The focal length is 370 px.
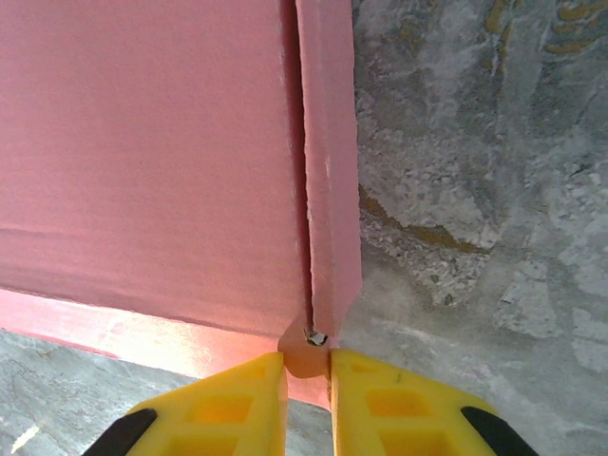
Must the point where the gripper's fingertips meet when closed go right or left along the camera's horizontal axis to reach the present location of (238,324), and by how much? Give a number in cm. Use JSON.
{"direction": "left", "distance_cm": 1.7}

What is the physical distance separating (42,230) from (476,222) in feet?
0.395

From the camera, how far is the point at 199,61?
0.257 ft

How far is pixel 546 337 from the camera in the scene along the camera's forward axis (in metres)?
0.091

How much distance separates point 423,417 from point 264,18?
7.7cm

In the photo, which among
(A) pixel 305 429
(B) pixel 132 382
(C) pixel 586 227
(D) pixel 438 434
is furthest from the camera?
(B) pixel 132 382

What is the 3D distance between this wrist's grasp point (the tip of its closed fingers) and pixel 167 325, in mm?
40

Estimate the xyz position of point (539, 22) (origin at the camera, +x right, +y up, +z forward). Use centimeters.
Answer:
(4.7, 4.1, 7.3)

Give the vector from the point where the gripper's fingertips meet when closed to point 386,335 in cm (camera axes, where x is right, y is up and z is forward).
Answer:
(2.2, 0.4, 1.5)

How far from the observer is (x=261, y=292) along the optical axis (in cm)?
8.4

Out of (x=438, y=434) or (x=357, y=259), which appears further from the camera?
(x=357, y=259)

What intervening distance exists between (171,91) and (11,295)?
0.095m

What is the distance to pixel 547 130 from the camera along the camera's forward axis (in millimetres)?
78

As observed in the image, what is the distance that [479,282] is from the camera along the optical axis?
0.093m

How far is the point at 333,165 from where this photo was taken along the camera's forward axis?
0.250 ft

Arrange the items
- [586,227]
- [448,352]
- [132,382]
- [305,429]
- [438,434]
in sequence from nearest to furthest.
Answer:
[438,434] < [586,227] < [448,352] < [305,429] < [132,382]

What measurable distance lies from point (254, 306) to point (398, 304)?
42 millimetres

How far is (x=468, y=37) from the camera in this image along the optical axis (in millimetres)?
78

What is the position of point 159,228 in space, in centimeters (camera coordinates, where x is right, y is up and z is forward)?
(-3.6, 0.0, 9.2)

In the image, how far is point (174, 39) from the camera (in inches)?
3.13

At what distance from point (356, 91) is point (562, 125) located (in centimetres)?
4.5

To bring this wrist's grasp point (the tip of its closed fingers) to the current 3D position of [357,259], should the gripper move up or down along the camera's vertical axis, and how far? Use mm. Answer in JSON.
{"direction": "up", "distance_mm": 27}

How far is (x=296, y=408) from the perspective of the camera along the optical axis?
13.0cm

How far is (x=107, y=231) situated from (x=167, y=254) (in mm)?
20

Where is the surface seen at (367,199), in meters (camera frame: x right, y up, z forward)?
(0.016, 0.008, 0.098)

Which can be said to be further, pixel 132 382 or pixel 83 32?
pixel 132 382
